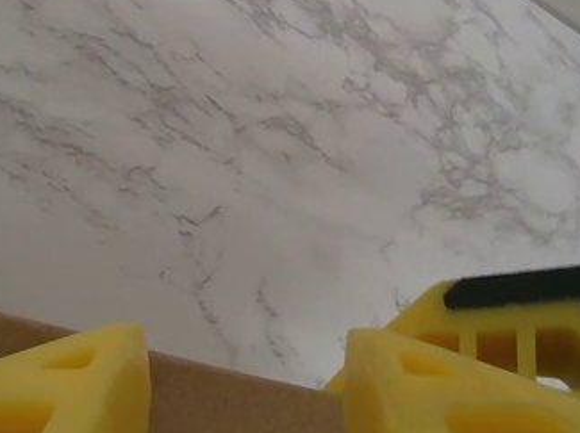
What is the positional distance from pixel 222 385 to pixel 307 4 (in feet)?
1.18

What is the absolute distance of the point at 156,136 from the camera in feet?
1.08

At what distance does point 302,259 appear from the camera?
0.37 m

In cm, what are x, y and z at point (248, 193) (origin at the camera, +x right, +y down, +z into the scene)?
(-2.1, -1.2, 35.8)

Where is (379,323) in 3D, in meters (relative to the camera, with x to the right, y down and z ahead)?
(0.048, 0.058, 0.396)

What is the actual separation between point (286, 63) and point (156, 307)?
176 mm

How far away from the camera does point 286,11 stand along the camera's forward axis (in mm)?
423

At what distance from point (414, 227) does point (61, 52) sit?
24.2 centimetres

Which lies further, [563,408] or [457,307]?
[457,307]

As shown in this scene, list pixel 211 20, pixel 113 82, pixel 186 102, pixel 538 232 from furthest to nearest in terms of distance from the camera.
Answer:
pixel 538 232, pixel 211 20, pixel 186 102, pixel 113 82

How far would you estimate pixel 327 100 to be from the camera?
1.391ft

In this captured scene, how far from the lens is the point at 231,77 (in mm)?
373

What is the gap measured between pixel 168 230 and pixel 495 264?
10.36 inches

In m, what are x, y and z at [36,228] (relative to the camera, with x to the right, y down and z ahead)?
(-0.101, 0.005, 0.275)

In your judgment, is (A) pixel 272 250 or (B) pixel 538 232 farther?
(B) pixel 538 232

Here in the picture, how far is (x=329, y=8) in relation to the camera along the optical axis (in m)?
0.46

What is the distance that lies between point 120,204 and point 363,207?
0.531 ft

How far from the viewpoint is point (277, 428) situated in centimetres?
12.4

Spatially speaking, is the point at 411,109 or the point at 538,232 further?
the point at 538,232

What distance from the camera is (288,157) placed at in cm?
38.5

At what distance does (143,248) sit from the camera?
0.31 metres

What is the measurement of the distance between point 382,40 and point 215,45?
15.7cm

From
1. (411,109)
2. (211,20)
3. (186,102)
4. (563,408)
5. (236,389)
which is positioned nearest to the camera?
(563,408)
